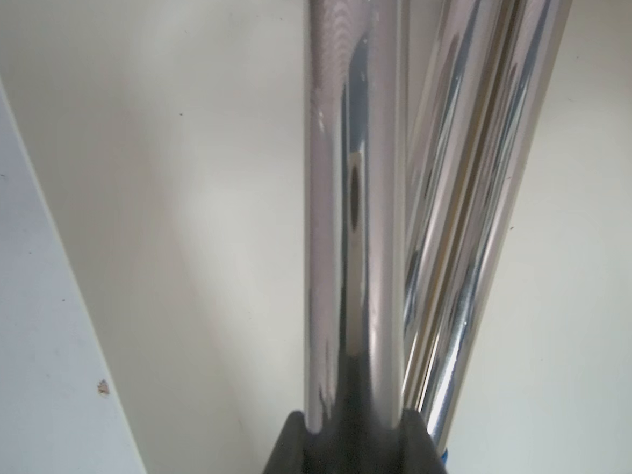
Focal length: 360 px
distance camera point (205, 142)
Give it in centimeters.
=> 20.7 cm
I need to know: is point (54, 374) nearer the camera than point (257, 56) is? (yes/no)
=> no
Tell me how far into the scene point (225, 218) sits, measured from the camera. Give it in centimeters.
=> 21.3 cm
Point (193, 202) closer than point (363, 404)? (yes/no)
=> no
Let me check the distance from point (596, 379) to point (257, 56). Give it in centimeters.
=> 24.1 cm
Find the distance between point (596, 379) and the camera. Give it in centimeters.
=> 19.1 cm
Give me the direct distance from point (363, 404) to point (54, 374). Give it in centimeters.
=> 29.2 cm
